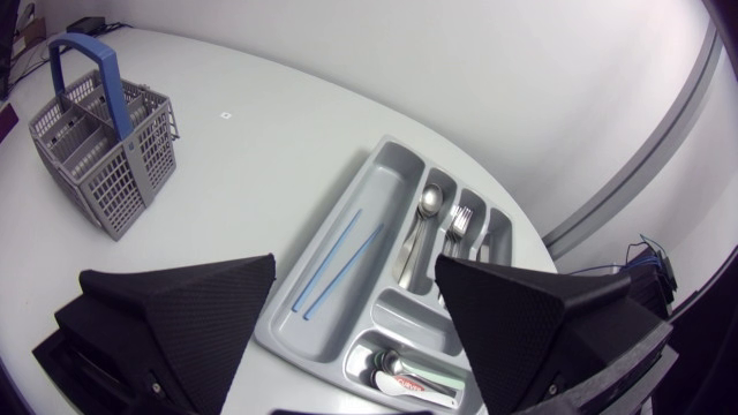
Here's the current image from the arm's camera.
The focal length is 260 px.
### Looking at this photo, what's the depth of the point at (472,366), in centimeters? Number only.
6.8

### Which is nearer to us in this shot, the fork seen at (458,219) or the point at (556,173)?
fork seen at (458,219)

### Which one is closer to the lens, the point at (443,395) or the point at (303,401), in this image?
point at (303,401)

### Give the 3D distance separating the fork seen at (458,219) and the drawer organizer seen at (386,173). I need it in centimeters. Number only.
14.6

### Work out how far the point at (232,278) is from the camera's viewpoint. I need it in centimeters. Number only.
6.8

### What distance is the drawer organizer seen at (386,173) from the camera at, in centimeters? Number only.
45.0

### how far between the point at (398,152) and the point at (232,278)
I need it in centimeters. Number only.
38.6

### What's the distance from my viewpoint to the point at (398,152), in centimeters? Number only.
42.8

